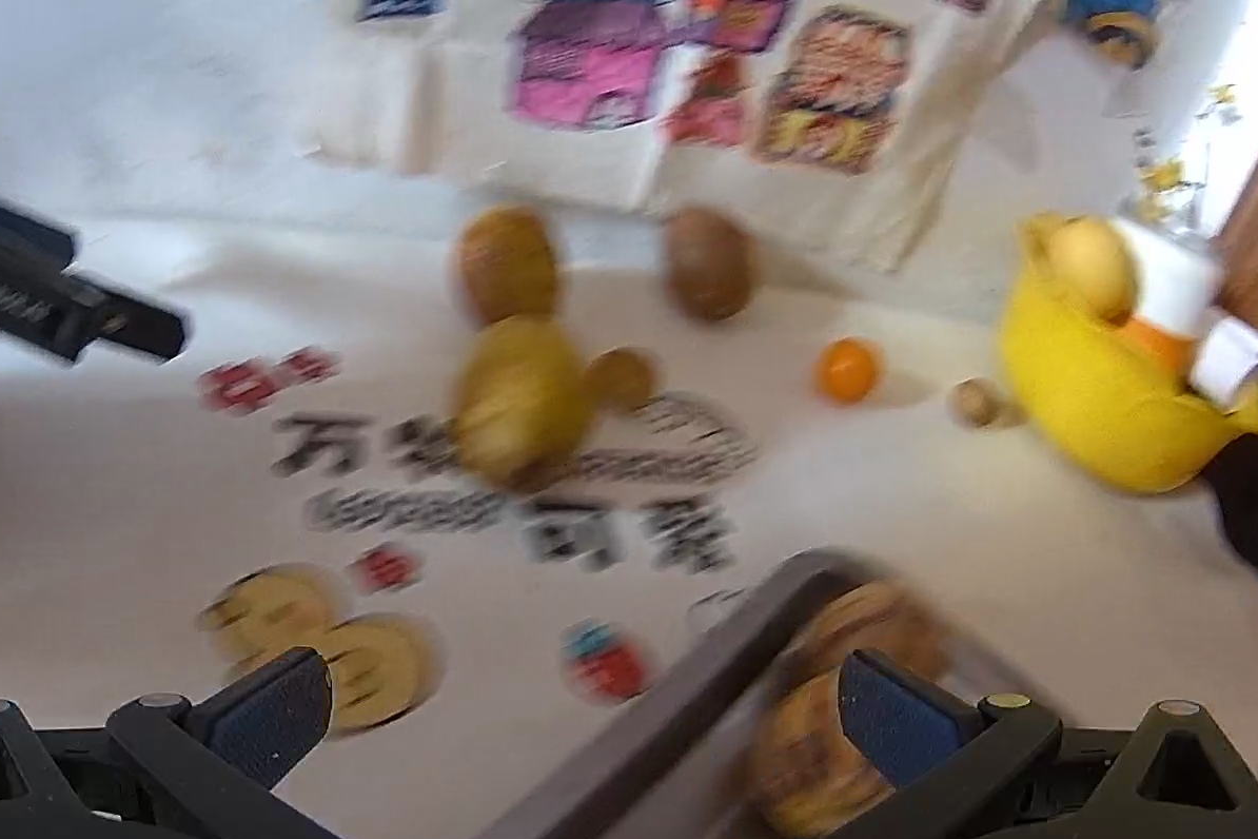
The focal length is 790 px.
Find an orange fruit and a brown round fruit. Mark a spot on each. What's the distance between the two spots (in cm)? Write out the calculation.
Orange fruit: at (847, 369), depth ≈ 39.3 cm
Brown round fruit: at (707, 250), depth ≈ 40.4 cm
Offset in the image plane ≈ 9.6 cm
Depth offset = 40.4 - 39.3 = 1.1 cm
Distance = √(offset in the image plane² + depth offset²) = √(9.6² + 1.1²) = 9.7 cm
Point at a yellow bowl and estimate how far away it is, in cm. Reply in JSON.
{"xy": [1099, 397], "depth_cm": 38.0}
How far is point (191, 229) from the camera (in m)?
0.36
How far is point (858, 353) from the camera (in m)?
0.39
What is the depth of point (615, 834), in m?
0.21
